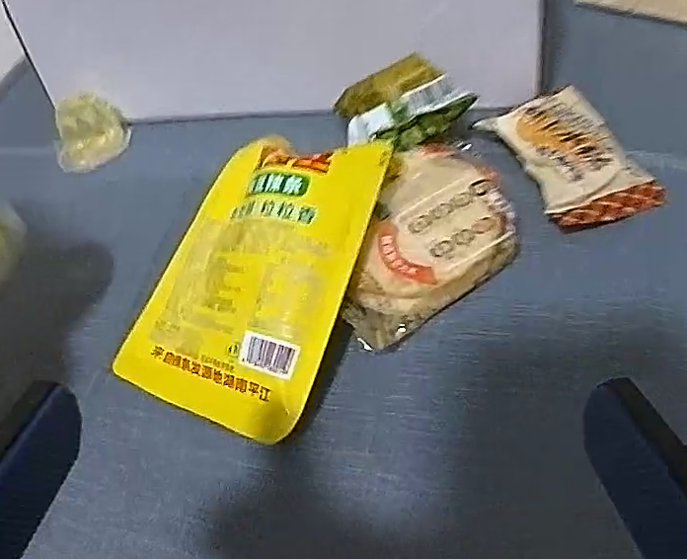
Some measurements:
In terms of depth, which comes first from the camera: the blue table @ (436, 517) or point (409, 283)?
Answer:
the blue table @ (436, 517)
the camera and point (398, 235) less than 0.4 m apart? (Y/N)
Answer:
Y
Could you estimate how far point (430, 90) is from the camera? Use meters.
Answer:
0.255 m
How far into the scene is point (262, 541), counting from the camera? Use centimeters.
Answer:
18.4 cm
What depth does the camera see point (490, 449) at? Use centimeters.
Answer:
19.1 cm
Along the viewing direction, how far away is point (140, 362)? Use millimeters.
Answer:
230 mm
